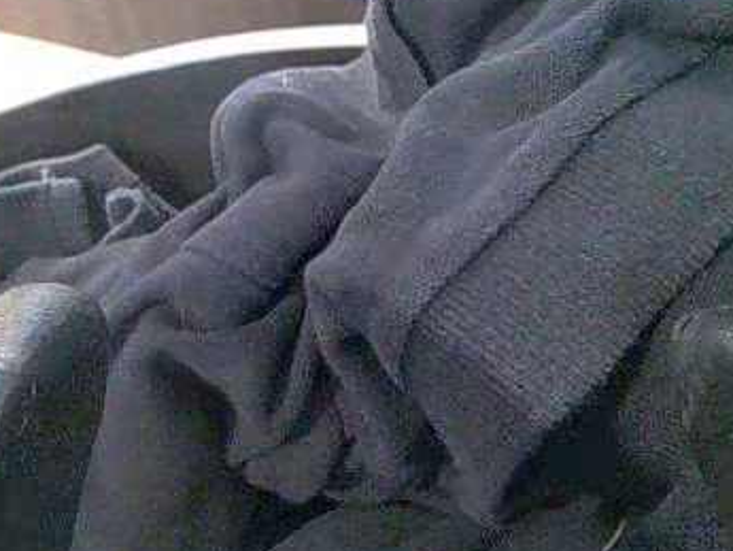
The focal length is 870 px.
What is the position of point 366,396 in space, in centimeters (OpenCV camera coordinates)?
(0.0, 2.2, 16.1)

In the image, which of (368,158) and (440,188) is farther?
(368,158)

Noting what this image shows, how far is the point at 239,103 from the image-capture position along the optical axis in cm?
18.8

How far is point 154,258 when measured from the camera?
0.637 feet

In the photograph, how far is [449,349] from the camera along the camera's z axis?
4.82 inches

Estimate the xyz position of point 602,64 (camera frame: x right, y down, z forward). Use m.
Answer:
(0.036, -0.032, 0.132)

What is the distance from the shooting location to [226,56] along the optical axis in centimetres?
23.5

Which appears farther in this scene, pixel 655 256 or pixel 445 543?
pixel 445 543

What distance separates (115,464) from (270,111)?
83 mm

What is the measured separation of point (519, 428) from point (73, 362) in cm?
6.0

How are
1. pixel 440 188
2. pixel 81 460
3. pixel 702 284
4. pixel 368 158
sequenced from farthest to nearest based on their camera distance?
pixel 368 158
pixel 440 188
pixel 702 284
pixel 81 460

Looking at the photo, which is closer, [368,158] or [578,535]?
[578,535]

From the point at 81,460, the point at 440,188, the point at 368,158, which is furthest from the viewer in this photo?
the point at 368,158

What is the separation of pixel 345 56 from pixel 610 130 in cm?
11.2

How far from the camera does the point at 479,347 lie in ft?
0.39

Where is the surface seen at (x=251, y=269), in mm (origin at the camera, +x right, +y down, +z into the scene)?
(-23, -1, 170)

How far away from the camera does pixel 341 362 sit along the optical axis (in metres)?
0.16

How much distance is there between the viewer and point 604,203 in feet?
0.39

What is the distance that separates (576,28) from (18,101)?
172mm

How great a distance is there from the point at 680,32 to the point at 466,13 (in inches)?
2.00

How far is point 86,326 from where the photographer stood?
0.09 m

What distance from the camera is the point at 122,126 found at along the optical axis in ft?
0.81

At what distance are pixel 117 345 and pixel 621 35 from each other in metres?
0.11
